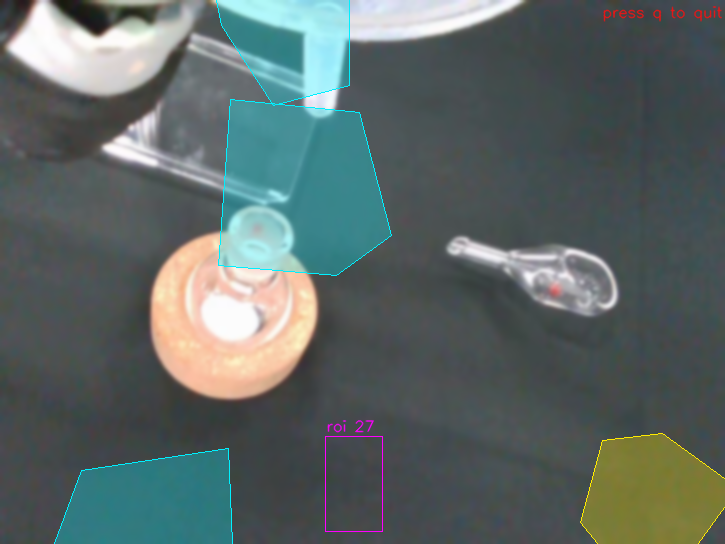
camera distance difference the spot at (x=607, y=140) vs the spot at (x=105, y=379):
17.1 cm.
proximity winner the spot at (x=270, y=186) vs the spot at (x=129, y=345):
The spot at (x=129, y=345).
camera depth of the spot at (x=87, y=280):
34.7 cm.
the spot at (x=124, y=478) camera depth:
31.1 cm.
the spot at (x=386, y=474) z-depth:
34.5 cm.
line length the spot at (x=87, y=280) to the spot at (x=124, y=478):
10.0 cm.
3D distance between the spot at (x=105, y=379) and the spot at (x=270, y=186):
14.2 cm.
